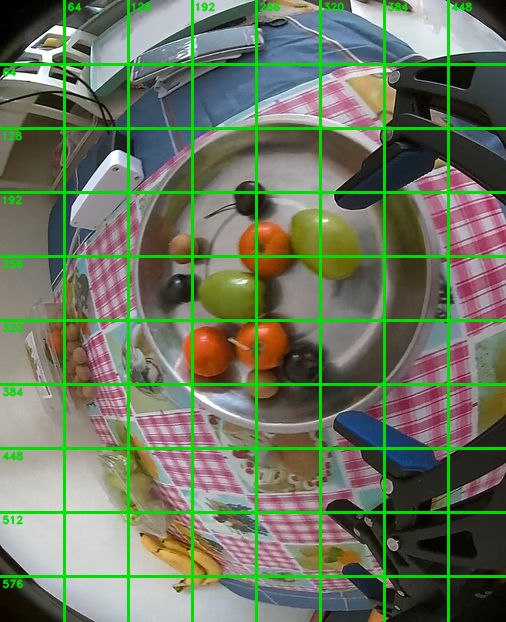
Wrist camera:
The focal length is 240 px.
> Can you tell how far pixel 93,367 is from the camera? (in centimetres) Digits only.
29.1
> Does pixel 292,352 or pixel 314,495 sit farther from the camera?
pixel 314,495
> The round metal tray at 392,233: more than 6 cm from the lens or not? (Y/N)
Y.
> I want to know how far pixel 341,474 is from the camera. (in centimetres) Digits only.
17.8
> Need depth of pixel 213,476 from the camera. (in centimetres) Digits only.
23.3
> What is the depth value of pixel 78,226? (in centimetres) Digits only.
22.3
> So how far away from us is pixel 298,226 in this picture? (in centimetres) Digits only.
13.7
